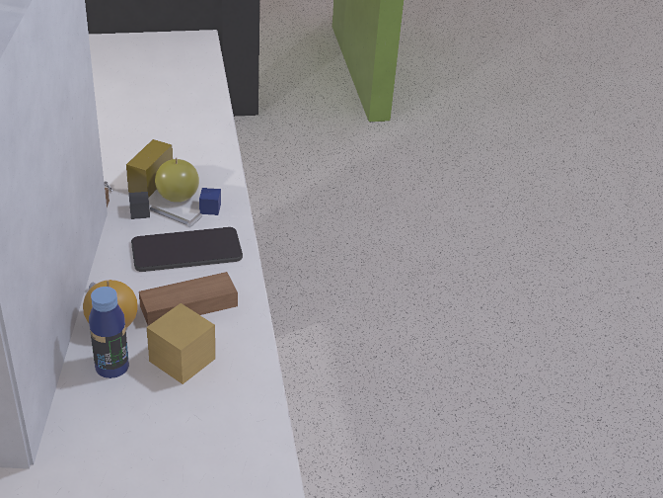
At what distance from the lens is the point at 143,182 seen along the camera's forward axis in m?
1.473

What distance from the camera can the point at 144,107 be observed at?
1.695 m

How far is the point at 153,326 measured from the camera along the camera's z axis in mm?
1189

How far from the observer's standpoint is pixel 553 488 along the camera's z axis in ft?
7.385

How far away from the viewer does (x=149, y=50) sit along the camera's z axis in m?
1.854

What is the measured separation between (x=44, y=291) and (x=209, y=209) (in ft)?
1.311

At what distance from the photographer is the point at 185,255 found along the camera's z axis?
1377 millimetres

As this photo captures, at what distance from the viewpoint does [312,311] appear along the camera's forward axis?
8.729 feet

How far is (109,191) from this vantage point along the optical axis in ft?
4.915

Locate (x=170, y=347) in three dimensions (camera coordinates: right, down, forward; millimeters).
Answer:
(-194, 118, 1173)

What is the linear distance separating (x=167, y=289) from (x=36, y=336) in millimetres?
245

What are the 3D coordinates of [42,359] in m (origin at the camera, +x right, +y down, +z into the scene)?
(-0.331, 0.126, 1.109)

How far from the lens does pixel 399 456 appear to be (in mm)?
2292

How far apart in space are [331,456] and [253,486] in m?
1.218

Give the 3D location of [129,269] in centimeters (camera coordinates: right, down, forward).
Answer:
(-28.2, 2.8, 135.9)
